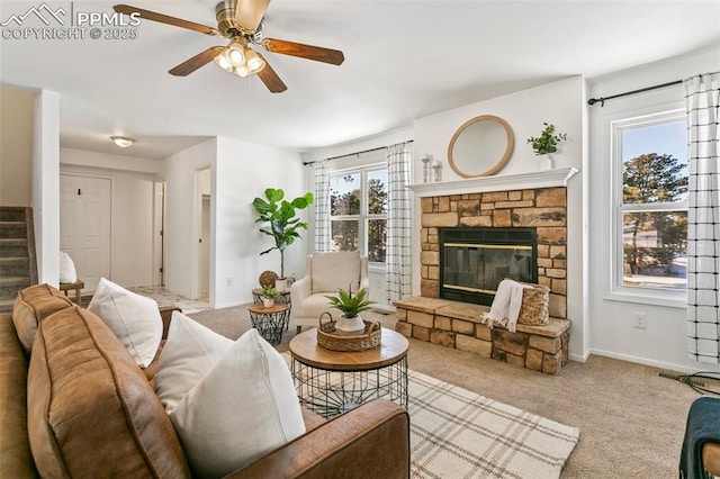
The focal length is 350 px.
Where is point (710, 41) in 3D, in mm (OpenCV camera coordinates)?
(2538, -1438, 2506)

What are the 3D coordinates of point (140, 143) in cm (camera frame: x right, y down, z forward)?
(-343, -150, 540)

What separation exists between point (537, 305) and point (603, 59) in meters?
2.03

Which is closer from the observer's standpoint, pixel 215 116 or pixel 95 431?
pixel 95 431

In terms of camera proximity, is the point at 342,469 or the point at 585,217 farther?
the point at 585,217

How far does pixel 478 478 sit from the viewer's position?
1.59m

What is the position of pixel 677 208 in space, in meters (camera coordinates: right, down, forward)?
(2.64, -0.26, 2.88)

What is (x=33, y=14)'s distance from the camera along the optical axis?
217cm

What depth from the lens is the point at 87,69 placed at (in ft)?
9.43

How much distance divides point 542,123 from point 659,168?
3.36 ft

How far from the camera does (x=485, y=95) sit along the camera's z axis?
346cm

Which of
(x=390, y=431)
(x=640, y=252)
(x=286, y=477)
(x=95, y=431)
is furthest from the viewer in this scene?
(x=640, y=252)

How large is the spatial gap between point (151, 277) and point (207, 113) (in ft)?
14.5

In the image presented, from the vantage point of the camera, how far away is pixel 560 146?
10.3ft

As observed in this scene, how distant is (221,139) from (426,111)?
2.94 m

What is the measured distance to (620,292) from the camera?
309 cm

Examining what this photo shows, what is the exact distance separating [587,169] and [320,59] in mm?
2572

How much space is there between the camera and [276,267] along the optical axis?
224 inches

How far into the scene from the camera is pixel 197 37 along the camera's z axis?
95.4 inches

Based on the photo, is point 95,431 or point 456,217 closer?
point 95,431

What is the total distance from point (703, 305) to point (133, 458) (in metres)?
3.58

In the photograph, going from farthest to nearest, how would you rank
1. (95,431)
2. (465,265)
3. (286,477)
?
(465,265), (286,477), (95,431)

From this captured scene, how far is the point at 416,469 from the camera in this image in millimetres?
1633
